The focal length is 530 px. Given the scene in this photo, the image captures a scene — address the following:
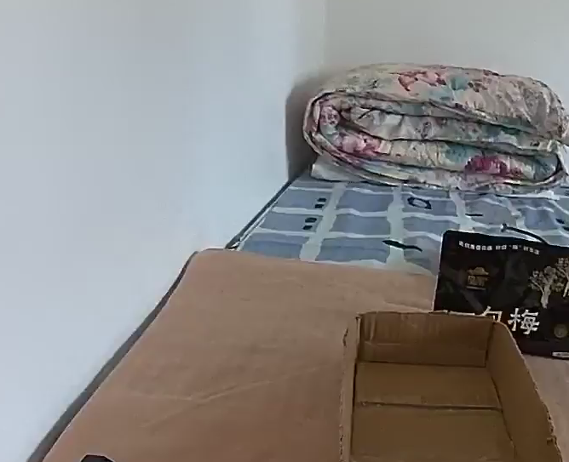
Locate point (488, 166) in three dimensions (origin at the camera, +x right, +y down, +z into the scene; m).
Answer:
(0.539, -0.186, 1.330)

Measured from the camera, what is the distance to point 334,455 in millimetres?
436

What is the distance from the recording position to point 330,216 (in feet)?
3.75

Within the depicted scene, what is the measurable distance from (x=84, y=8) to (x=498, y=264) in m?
0.54

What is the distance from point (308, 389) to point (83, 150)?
0.35 meters

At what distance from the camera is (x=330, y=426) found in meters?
0.47

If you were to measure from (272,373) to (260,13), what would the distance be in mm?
797

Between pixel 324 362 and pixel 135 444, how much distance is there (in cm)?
23.2

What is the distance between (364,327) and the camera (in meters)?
0.57

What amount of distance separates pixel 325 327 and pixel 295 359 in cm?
8.5

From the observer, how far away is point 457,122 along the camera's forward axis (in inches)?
51.76

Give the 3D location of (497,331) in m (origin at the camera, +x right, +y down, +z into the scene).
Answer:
(0.231, 0.105, 0.533)

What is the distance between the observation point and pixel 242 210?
108.2 cm

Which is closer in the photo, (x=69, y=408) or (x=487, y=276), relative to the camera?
(x=69, y=408)

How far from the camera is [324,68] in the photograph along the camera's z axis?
1.80 metres

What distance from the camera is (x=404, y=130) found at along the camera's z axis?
1.35m

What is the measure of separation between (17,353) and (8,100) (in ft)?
0.74

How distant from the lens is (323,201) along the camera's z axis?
126.1cm

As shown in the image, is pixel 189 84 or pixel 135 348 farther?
pixel 189 84

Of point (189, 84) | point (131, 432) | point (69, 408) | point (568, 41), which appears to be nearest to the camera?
point (131, 432)

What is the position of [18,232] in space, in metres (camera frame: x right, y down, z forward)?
(-0.240, -0.006, 0.433)

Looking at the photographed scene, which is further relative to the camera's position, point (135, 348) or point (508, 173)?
point (508, 173)

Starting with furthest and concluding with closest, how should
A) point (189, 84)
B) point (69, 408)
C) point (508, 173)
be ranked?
point (508, 173) → point (189, 84) → point (69, 408)
